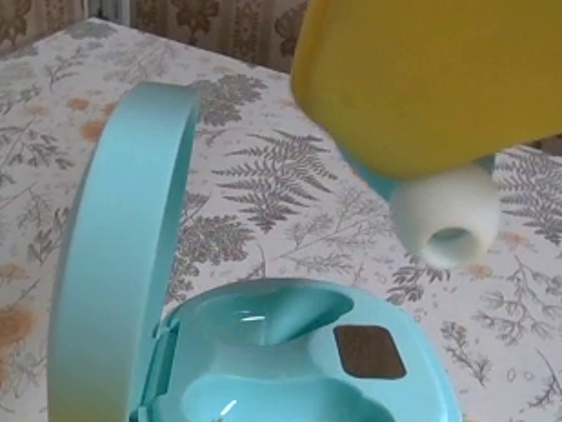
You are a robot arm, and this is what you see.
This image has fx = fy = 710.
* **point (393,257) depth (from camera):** 519 millimeters
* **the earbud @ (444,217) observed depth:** 74 millimeters
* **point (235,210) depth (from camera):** 547 millimeters
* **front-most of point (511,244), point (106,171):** point (106,171)
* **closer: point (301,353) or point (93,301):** point (93,301)
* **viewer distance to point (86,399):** 69 millimeters
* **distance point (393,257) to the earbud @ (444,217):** 451 millimeters
